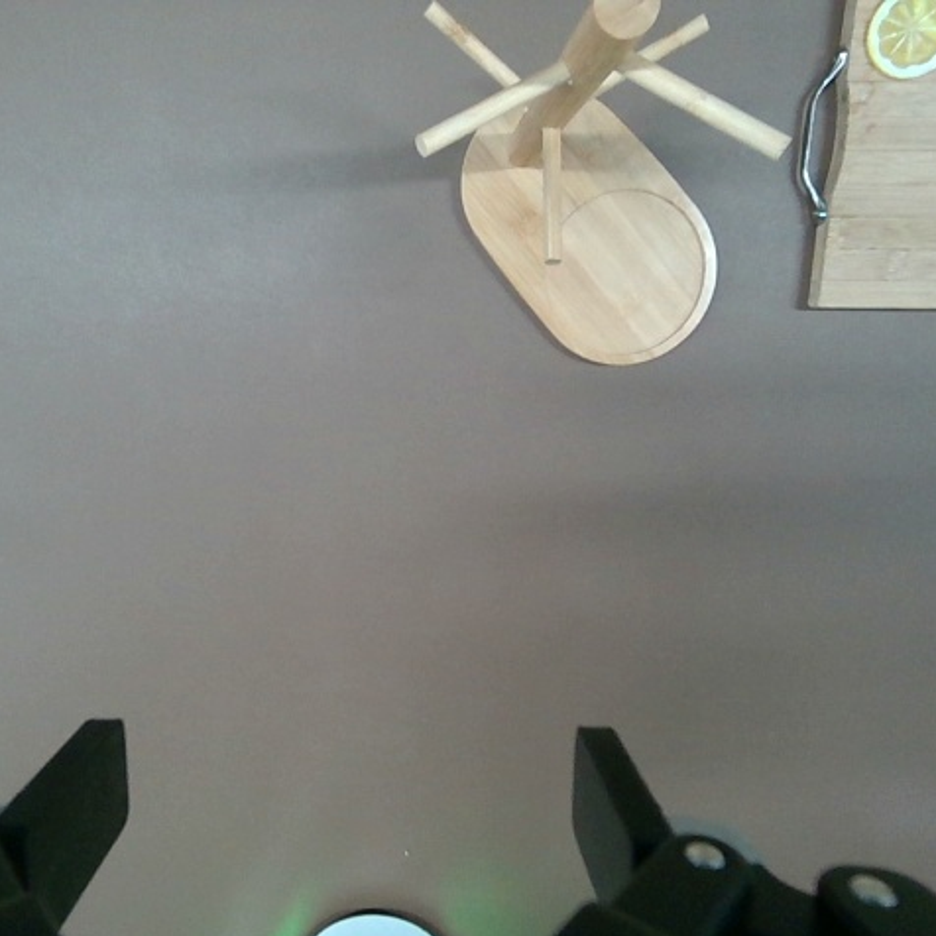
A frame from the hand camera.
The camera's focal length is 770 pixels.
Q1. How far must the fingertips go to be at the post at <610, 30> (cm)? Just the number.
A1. 26.8

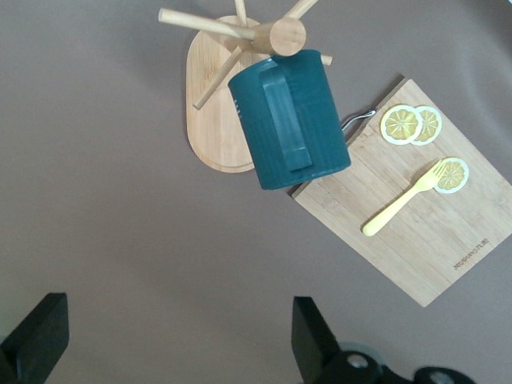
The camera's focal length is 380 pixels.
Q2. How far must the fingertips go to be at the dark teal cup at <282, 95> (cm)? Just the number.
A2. 17.3

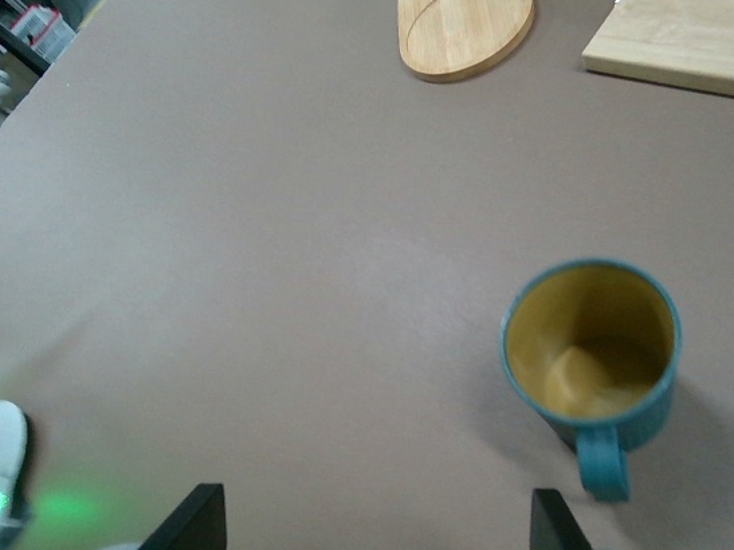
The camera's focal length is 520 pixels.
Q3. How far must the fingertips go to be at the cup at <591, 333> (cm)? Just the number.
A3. 21.0

